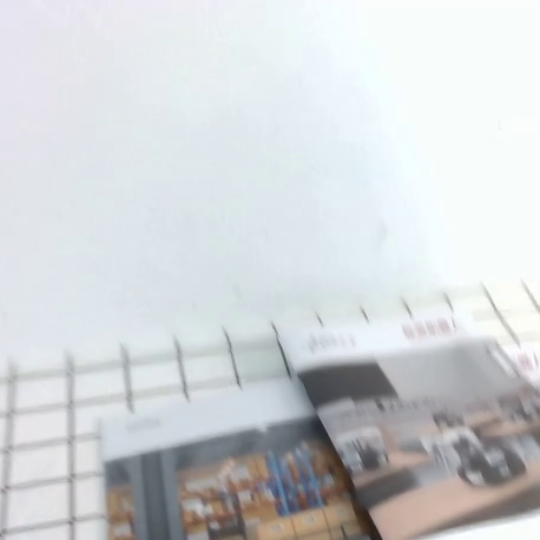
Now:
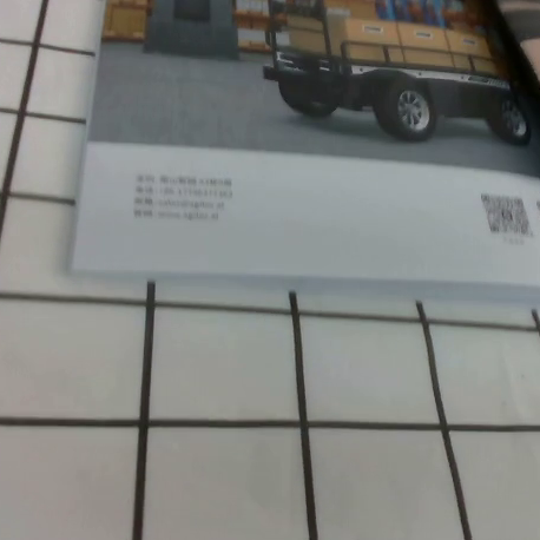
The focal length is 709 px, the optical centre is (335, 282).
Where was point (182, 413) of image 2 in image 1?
out of view
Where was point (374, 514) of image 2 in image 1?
out of view
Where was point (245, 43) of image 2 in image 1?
out of view
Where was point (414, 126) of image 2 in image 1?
out of view
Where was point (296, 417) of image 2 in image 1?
out of view
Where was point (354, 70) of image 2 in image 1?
out of view
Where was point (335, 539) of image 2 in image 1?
out of view
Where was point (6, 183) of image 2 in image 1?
out of view
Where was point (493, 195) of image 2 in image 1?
out of view
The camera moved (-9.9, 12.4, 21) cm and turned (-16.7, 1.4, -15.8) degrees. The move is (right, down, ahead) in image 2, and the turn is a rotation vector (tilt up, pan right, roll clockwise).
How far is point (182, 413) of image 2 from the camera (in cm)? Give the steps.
Same point in image 1: out of view, so can't triangulate
Estimated depth ≈ 21.7 cm
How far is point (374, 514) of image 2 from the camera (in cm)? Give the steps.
Same point in image 1: out of view, so can't triangulate
Estimated depth ≈ 21.5 cm
